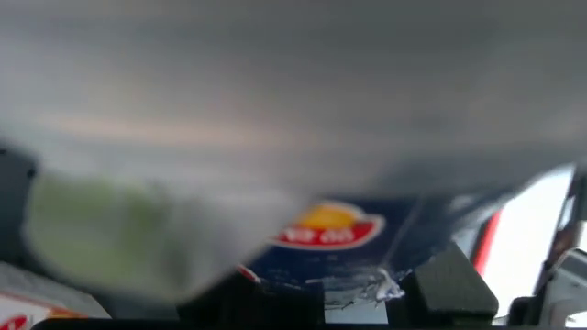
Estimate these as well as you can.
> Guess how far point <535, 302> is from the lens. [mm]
Approximately 414 millimeters.
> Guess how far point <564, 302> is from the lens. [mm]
Approximately 401 millimeters.
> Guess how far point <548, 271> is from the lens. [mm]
Approximately 417 millimeters.
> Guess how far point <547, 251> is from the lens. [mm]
Approximately 414 millimeters.
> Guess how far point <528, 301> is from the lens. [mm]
Approximately 417 millimeters.
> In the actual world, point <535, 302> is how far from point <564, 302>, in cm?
Approximately 3.2 centimeters.
